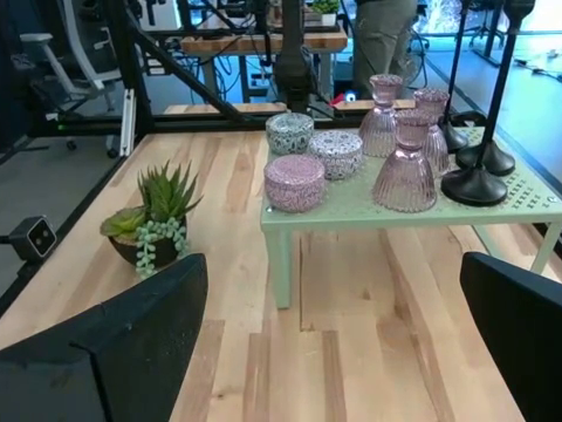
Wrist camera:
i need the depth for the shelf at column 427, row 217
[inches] 14.8 inches
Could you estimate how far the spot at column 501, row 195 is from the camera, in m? 0.381 metres
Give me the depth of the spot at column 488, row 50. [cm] 371.6 centimetres
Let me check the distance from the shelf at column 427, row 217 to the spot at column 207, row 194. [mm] 422 millimetres
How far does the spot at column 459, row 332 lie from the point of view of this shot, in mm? 420 millimetres
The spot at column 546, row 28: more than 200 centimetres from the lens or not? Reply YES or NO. YES
